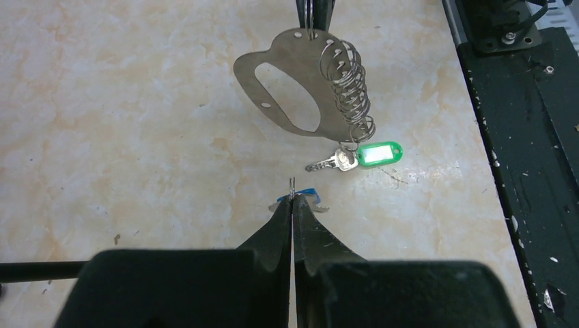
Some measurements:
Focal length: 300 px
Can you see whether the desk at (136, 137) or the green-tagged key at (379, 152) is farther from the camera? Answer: The desk
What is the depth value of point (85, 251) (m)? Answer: 0.301m
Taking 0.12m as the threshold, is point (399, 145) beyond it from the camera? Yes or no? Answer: Yes
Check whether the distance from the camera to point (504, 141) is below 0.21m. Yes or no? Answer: No
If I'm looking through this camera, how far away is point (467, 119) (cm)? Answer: 31.0cm
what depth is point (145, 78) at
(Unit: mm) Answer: 374mm
